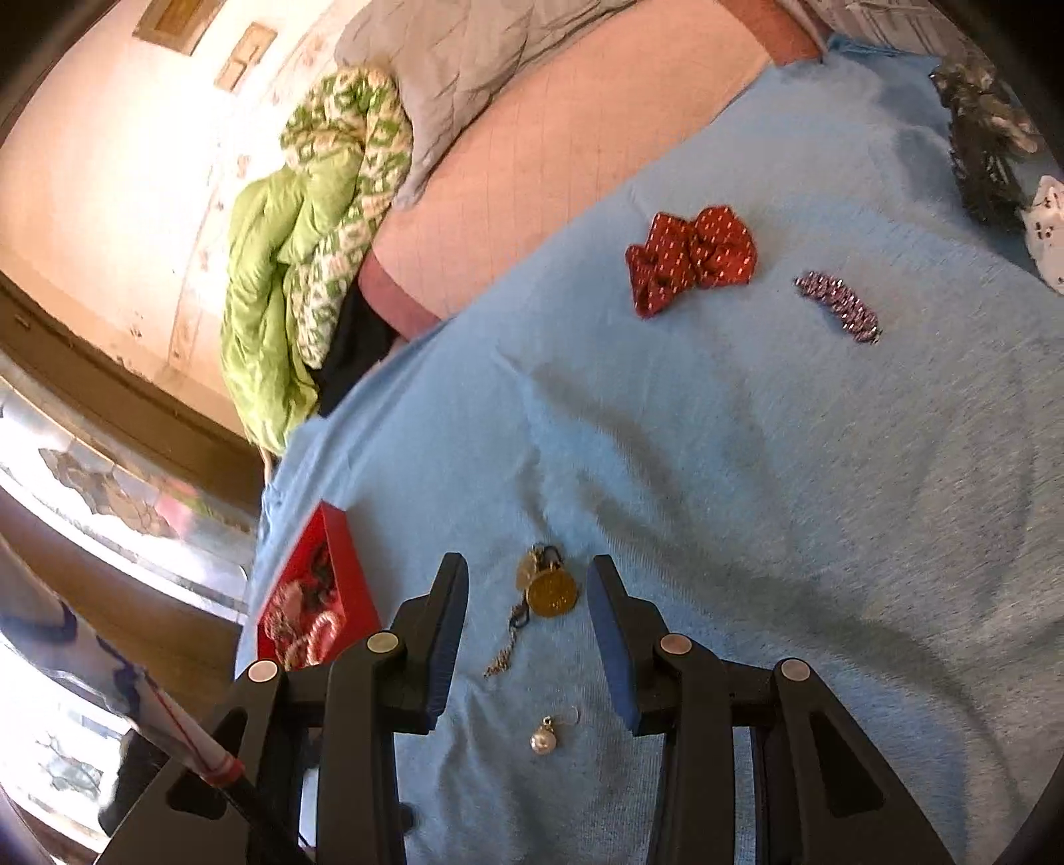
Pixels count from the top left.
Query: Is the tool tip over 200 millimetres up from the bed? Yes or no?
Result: no
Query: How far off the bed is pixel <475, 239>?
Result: around 52 millimetres
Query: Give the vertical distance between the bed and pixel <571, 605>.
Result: around 0 millimetres
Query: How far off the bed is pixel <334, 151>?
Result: around 300 millimetres
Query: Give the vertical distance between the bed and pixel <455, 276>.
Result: around 33 millimetres
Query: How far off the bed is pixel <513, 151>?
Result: around 105 millimetres
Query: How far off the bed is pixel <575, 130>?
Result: around 77 millimetres
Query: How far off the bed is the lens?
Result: around 160 millimetres
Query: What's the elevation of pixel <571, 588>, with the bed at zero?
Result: around 0 millimetres
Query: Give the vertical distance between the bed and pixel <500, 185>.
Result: around 83 millimetres
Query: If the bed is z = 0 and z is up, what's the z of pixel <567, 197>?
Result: around 16 millimetres
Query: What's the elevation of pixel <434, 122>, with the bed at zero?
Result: around 210 millimetres
